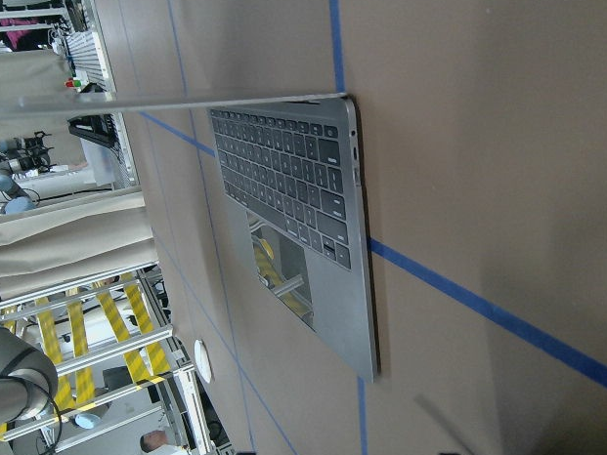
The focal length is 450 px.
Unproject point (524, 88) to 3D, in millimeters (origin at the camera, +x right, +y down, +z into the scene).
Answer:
(86, -54, 175)

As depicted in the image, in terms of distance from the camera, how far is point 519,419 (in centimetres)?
22.6

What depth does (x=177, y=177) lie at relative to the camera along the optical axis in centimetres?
84.7

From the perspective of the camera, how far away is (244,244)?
545mm

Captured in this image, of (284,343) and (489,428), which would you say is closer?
(489,428)

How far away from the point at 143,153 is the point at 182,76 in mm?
611

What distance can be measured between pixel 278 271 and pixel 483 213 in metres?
0.283

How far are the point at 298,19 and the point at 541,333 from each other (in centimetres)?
24.5

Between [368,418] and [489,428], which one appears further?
[368,418]

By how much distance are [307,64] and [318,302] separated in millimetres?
195

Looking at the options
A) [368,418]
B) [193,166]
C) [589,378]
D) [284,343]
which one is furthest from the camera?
[193,166]

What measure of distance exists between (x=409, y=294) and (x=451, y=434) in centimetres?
9.1

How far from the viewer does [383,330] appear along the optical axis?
32.1 centimetres

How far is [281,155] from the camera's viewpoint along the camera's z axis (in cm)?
37.6

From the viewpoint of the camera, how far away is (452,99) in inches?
8.20

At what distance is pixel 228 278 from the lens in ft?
2.310

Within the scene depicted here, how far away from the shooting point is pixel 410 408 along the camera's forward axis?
0.318 meters

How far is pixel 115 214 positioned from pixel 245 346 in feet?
4.657

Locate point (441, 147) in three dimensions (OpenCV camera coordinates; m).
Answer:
(0.068, -0.040, 0.223)

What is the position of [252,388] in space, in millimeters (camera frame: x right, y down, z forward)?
(-85, 270, 758)

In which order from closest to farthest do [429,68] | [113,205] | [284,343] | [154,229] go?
1. [429,68]
2. [284,343]
3. [154,229]
4. [113,205]

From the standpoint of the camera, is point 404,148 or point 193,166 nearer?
point 404,148

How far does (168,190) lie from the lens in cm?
97.5
